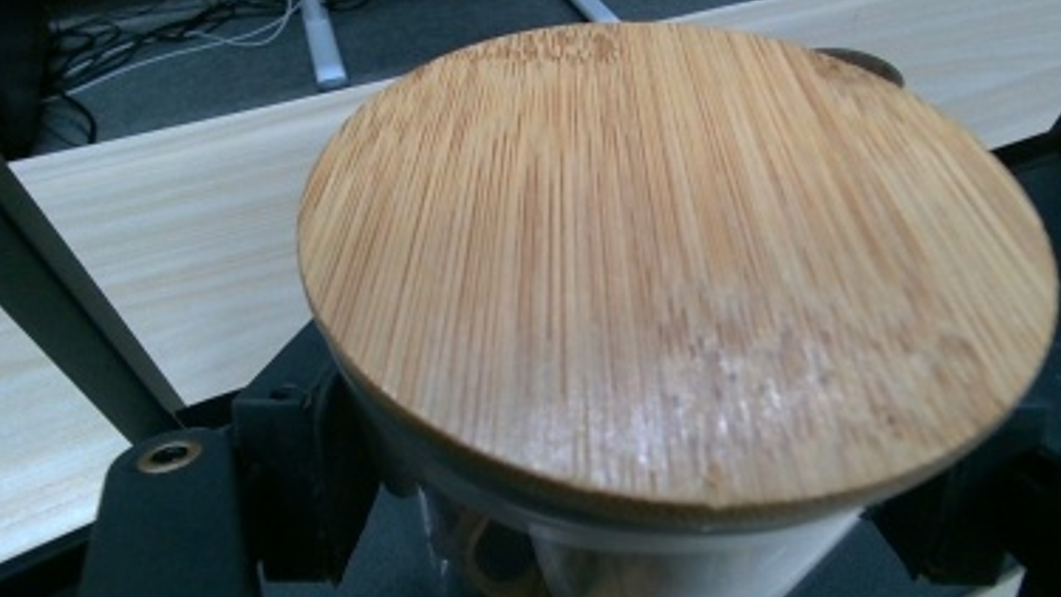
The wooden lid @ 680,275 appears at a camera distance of forty-four millimetres.
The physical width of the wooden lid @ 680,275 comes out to fifty-four millimetres.
